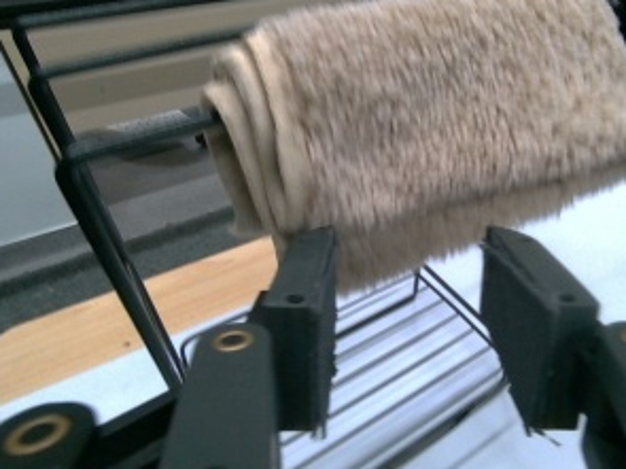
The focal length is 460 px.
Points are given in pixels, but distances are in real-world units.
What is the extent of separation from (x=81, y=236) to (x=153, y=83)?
48.1 centimetres

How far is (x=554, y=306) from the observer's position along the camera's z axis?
0.221 ft

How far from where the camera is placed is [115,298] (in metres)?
0.445

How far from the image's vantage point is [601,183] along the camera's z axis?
12.9cm

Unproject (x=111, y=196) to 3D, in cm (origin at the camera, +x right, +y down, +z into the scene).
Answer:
(-64.6, -12.4, 156.0)

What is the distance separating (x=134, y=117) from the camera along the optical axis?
4.258 ft

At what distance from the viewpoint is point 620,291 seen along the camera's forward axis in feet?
1.286

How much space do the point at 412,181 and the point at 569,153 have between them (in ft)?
0.150

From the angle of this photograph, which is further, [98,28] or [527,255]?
[98,28]

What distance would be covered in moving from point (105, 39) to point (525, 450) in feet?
4.068

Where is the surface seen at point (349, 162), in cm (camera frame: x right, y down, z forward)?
(0.9, -1.8, 11.4)

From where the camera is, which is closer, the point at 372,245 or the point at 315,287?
the point at 315,287

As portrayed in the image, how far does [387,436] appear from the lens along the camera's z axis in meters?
0.310

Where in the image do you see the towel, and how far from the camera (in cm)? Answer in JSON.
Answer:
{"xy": [433, 122], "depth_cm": 11.7}

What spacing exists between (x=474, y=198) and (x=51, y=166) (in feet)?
4.343

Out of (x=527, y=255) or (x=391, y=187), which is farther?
(x=391, y=187)

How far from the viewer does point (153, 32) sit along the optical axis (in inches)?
47.21

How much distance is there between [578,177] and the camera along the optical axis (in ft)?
0.410
